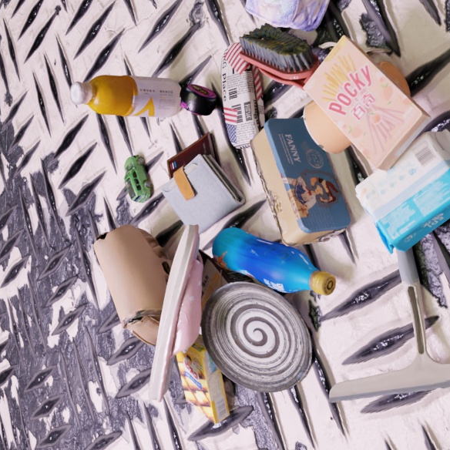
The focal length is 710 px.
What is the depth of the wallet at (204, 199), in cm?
113.2
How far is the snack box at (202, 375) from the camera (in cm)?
113.0
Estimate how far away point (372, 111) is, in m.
0.818
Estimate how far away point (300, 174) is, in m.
0.931
